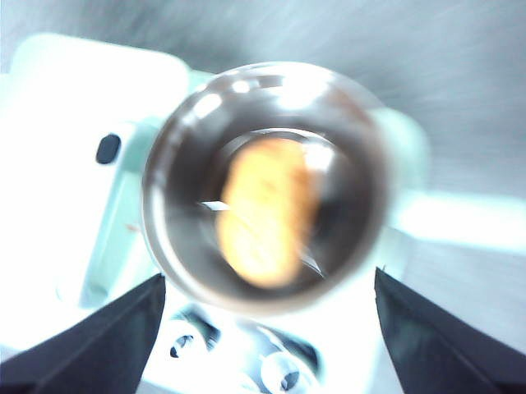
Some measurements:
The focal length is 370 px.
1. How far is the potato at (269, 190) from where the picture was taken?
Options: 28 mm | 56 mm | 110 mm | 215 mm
215 mm
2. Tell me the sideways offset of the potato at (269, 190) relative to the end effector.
Left 1 mm.
